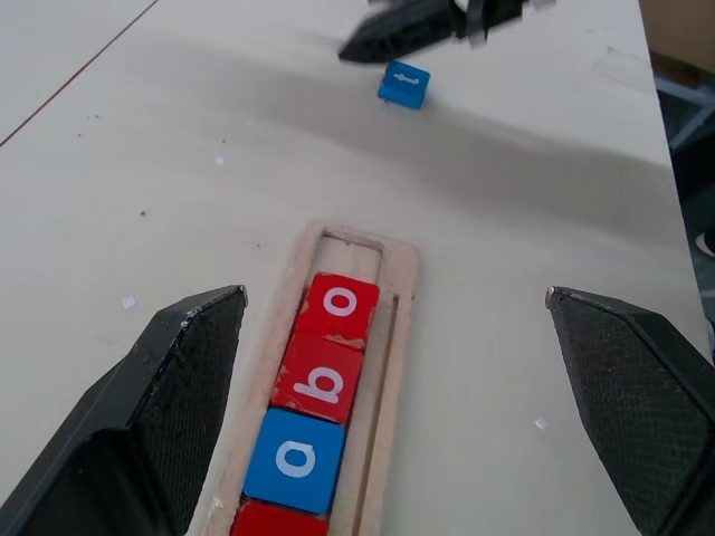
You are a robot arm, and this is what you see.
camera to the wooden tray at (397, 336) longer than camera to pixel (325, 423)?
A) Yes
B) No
A
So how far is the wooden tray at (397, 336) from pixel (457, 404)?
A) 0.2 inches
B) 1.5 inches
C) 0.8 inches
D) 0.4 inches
B
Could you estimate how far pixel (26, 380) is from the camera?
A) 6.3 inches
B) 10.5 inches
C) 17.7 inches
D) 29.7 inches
A
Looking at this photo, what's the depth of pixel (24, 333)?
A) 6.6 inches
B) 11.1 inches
A
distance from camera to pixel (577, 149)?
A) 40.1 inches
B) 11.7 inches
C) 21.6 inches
B
